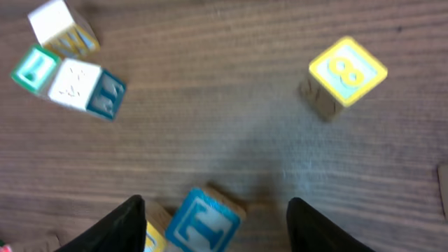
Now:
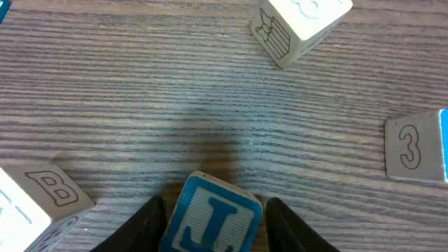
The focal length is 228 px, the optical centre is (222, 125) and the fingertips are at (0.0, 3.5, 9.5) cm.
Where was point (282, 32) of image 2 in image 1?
[327, 99]
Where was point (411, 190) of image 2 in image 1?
out of view
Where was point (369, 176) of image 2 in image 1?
[426, 220]
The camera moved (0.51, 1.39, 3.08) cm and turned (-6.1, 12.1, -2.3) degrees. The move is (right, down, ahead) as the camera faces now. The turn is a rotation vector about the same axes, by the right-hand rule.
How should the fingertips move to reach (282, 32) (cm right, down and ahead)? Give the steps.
Same point in image 1: (327, 99)
Lens distortion: small
With the camera's turn undone = (327, 99) rotated by (6.1, -12.1, 2.3) degrees = (276, 80)
Disparity in y = 80 − 32 = 48 px
Pixels from centre = 80 − 125 = -45 px
Depth = (focal length × move down − pixels from centre × move ahead) ÷ disparity = (228 × 1.39 − (-45) × 3.08) ÷ 48 = (316.92 − (-138.6)) ÷ 48 = 455.52 ÷ 48 = 9.5 cm
Right of the camera = (x − centre x) × depth ÷ focal length = (282 − 222) × 9.5 ÷ 228 = 2.5 cm
Down from the camera = (y − centre y) × depth ÷ focal length = (32 − 125) × 9.5 ÷ 228 = -3.9 cm
Offset = (right, down, depth) − fingertips = (2.5, -3.9, 9.5) − (0.0, 3.5, 9.5) = (2.5, -7.4, 0.0) cm
If I closed now, would that point be between the fingertips? no
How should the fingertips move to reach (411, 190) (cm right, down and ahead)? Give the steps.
Same point in image 1: out of view, so can't triangulate
Depth ≈ 10.8 cm
Right of the camera = (x − centre x) × depth ÷ focal length = (411 − 222) × 10.8 ÷ 228 = 9.0 cm
Down from the camera = (y − centre y) × depth ÷ focal length = (190 − 125) × 10.8 ÷ 228 = 3.1 cm
Offset = (right, down, depth) − fingertips = (9.0, 3.1, 10.8) − (0.0, 3.5, 9.5) = (9.0, -0.4, 1.3) cm
If I closed now, would that point be between the fingertips? no
